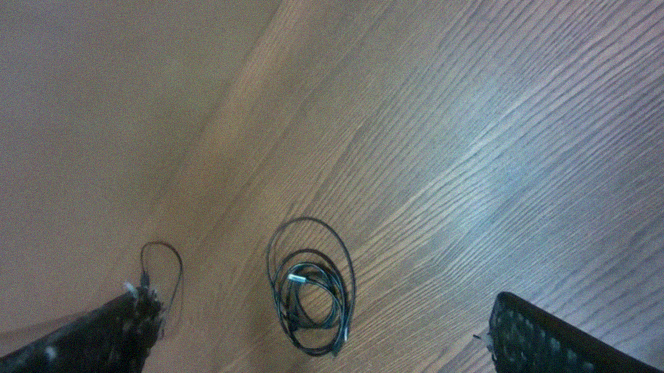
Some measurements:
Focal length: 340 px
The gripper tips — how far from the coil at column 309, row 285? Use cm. 44.4 cm
